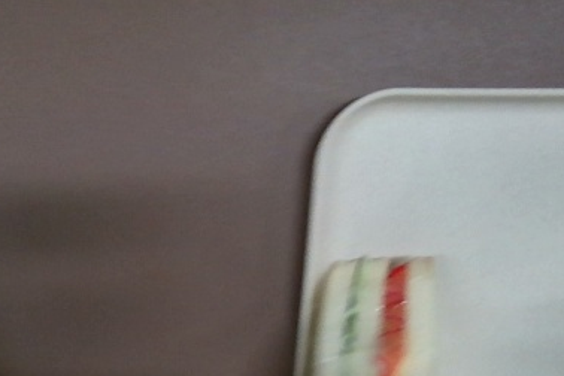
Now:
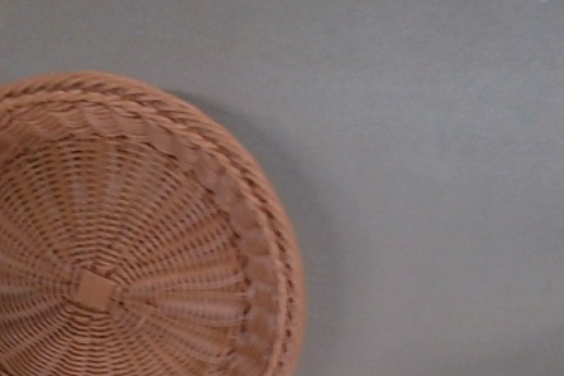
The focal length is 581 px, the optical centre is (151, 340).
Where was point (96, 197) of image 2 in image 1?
out of view
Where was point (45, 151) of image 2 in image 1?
out of view
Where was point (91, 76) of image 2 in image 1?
out of view
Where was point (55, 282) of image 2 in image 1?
out of view
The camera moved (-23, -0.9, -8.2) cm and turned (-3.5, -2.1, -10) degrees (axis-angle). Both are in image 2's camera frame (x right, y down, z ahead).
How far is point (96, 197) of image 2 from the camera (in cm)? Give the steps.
In image 1: out of view, so can't triangulate
Depth ≈ 40.3 cm
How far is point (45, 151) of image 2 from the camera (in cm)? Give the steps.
In image 1: out of view, so can't triangulate
Depth ≈ 40.1 cm
